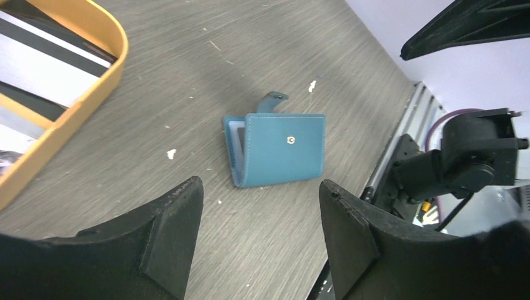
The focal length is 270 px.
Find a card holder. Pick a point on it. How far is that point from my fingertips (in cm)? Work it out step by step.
Where the fingertips would meet: at (260, 184), depth: about 14.9 cm
Card holder: at (275, 140), depth: about 25.9 cm
Ahead = object depth - fingertip depth = 25.9 - 14.9 = 11.0 cm
Right of the fingertips: about 1.2 cm
Down from the fingertips: about -2.8 cm
Distance = sqrt(ahead^2 + right^2 + down^2) = sqrt(11.0^2 + 1.2^2 + (-2.8)^2) = 11.4 cm
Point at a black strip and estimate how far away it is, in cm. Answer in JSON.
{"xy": [43, 45], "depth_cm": 20.5}
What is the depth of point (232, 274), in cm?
23.5
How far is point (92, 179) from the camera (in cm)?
20.7
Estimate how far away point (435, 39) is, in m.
0.148
